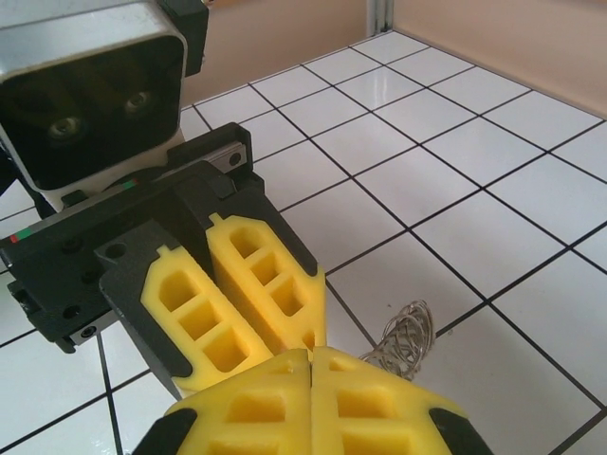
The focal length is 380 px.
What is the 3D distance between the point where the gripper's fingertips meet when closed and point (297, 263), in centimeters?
4.1

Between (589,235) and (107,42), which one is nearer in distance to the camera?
(107,42)

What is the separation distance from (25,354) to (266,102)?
1.436ft

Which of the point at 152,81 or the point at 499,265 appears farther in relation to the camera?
the point at 499,265

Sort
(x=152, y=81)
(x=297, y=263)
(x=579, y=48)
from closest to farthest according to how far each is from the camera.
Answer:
(x=152, y=81)
(x=297, y=263)
(x=579, y=48)

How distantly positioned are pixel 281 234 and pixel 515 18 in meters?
0.589

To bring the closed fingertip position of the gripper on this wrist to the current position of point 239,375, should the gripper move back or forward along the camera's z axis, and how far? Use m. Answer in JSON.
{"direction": "back", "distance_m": 0.017}

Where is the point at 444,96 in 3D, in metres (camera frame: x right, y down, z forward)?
(0.199, -0.191, 0.527)

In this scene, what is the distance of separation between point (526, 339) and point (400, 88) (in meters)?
0.402

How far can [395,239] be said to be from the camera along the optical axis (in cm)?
36.5

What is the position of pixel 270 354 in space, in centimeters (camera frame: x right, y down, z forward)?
(-0.9, 3.6, 10.9)

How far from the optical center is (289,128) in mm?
520

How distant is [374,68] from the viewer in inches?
23.89

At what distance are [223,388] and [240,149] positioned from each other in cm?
11.3

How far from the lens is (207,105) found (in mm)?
594

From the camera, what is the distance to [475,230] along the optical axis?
360mm

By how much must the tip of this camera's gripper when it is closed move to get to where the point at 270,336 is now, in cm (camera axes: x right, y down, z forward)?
(-1.2, -0.1, 2.4)

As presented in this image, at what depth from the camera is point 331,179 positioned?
0.437m

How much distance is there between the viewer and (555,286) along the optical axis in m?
0.310

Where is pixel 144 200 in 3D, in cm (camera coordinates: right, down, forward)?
(-5.4, -1.0, 12.6)

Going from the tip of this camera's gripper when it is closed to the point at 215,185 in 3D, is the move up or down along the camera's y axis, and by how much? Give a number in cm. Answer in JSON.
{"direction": "up", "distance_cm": 5.1}

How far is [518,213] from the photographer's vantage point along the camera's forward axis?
0.369 meters

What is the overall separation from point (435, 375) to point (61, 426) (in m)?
0.287

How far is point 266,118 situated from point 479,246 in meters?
0.342

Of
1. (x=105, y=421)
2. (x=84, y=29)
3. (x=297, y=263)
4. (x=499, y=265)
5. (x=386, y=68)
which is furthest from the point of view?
(x=386, y=68)

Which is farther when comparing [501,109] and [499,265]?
[501,109]

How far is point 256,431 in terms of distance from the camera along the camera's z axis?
0.058 metres
